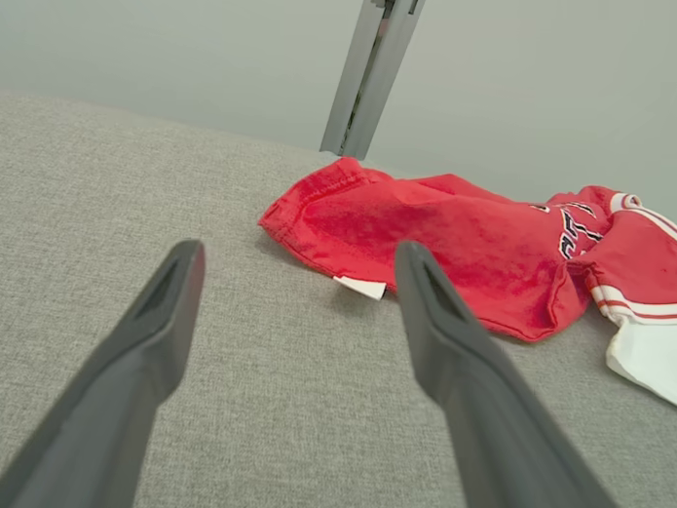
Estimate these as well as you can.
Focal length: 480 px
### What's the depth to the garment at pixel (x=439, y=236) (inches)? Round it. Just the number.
11

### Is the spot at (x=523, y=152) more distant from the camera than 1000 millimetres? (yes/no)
no

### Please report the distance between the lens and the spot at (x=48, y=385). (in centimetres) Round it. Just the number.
18

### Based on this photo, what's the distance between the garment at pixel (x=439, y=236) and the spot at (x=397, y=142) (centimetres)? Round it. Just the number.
50

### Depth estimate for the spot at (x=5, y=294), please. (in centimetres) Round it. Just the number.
20

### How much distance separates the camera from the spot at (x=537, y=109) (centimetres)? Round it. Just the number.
76

